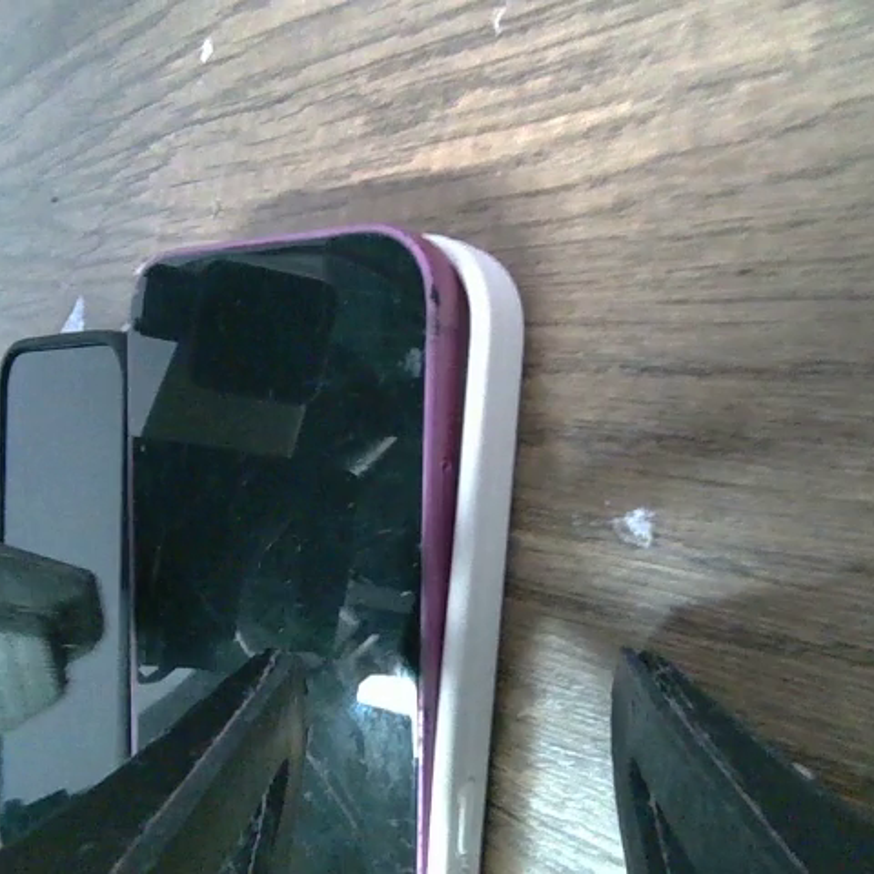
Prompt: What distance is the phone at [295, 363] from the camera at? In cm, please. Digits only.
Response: 11.1

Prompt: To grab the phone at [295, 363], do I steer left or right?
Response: left

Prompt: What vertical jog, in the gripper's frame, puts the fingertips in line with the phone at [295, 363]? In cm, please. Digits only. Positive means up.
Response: 3.5

